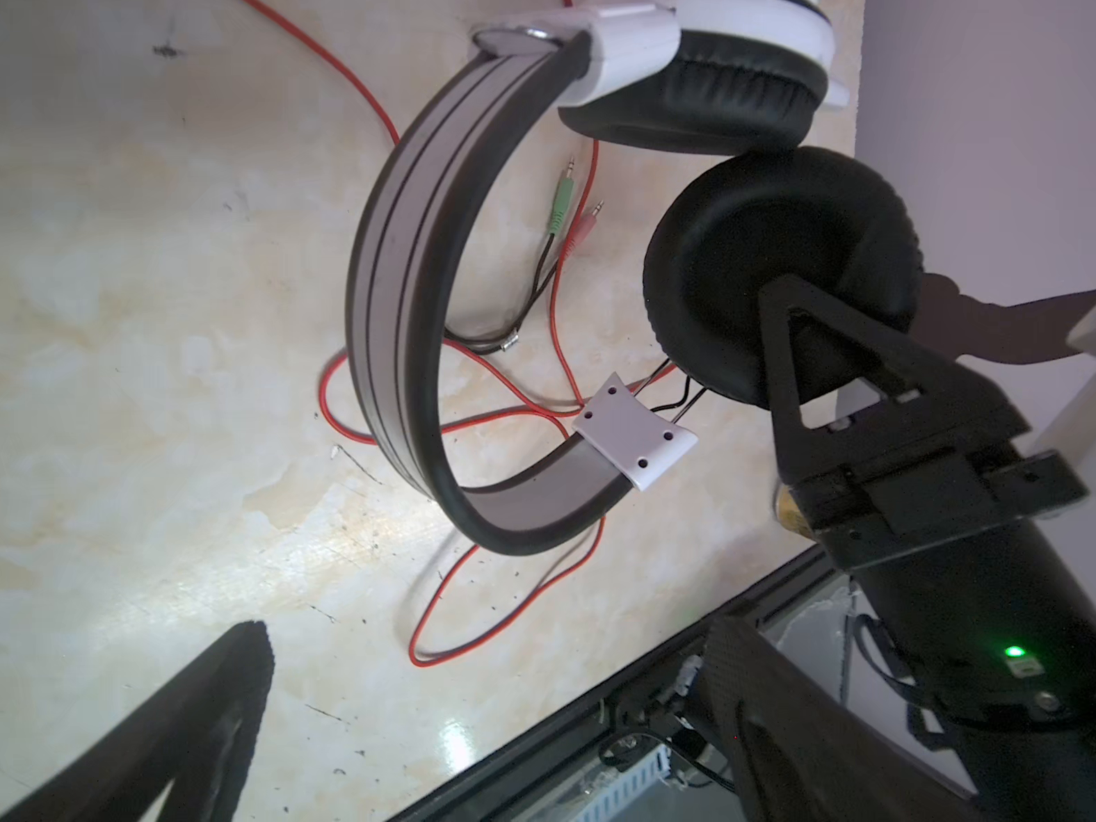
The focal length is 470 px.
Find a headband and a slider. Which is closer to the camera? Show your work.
Headband: pixel (389, 291), depth ≈ 11.5 cm
Slider: pixel (633, 439), depth ≈ 20.7 cm
Comparison: 11.5 < 20.7
Closer to the camera: headband
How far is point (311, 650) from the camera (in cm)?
26.1
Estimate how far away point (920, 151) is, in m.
0.47
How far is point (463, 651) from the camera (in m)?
0.31
